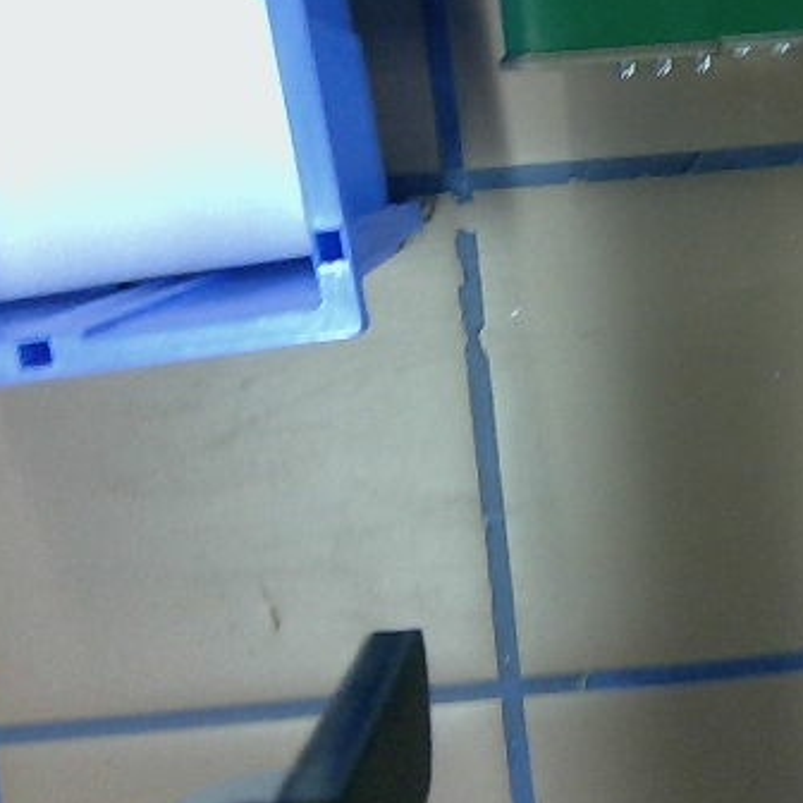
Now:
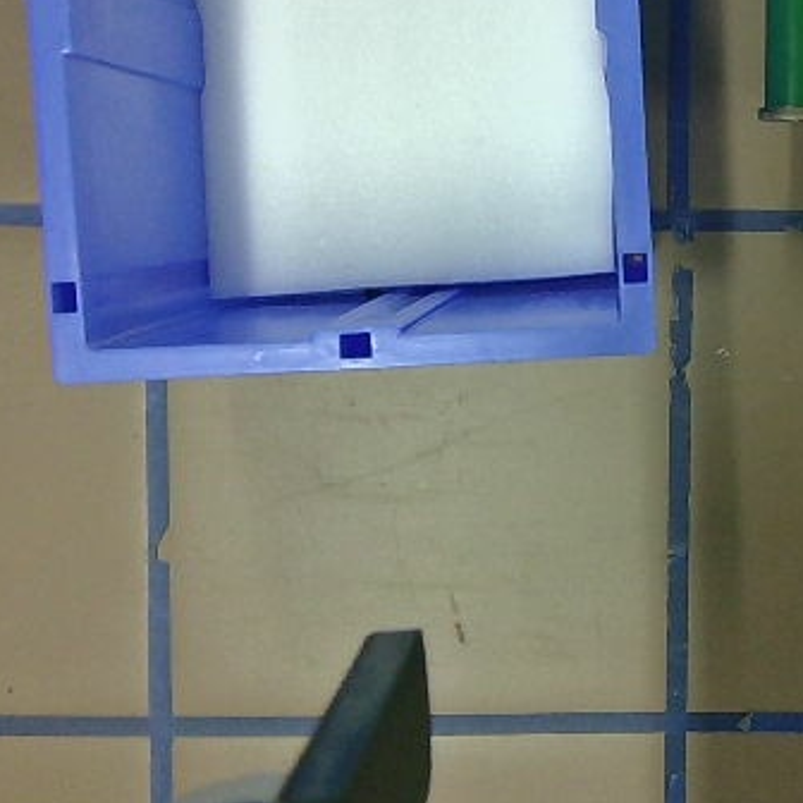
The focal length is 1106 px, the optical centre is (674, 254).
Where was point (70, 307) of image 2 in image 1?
out of view
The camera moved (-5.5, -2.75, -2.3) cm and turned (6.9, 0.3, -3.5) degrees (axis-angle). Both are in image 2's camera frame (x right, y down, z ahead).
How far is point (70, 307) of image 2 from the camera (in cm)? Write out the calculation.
Match in image 1: out of view, so can't triangulate
Depth ~ 37.8 cm
